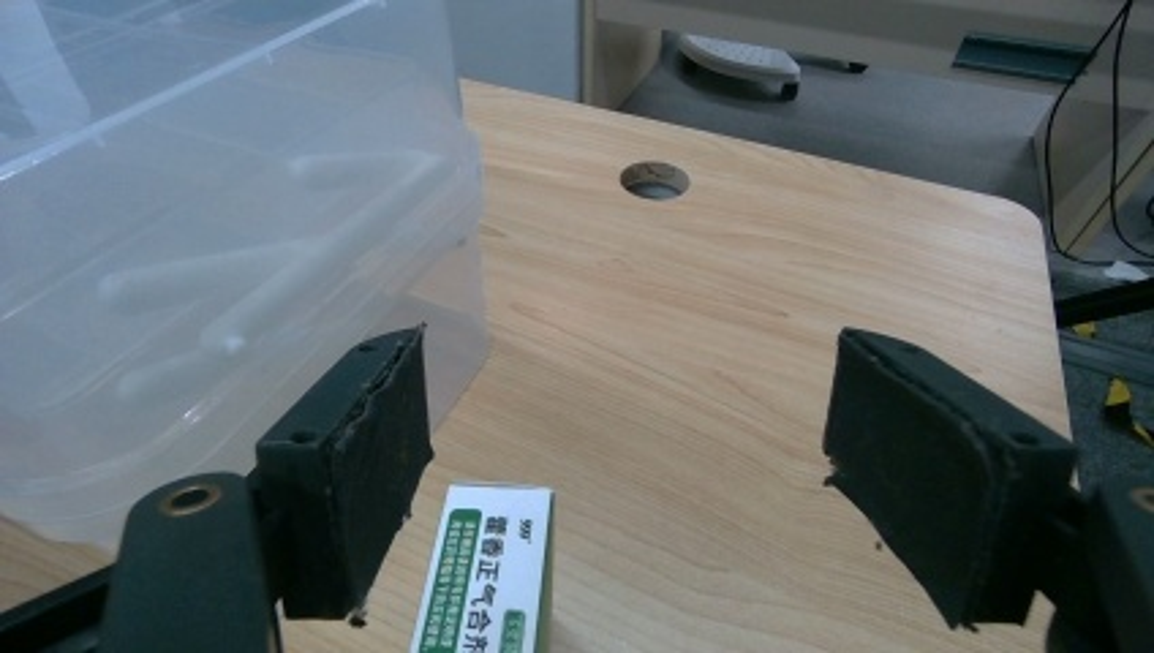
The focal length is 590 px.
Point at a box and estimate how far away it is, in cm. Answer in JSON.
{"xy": [485, 602], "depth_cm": 13.1}
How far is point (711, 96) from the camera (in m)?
1.751
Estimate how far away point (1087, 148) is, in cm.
126.5
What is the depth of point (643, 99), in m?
1.747
